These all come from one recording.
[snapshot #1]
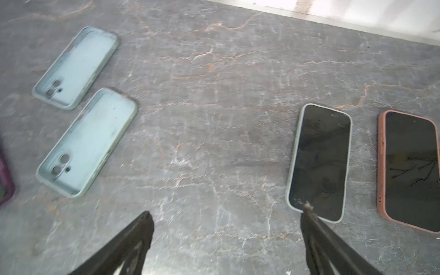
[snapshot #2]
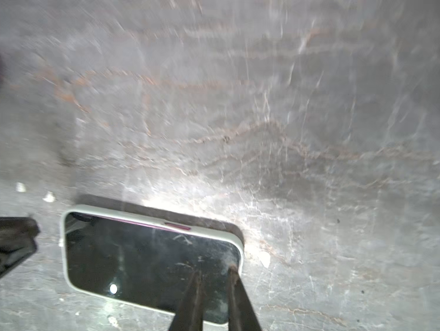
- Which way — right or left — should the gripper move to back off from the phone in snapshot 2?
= right
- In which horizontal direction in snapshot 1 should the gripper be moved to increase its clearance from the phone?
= left
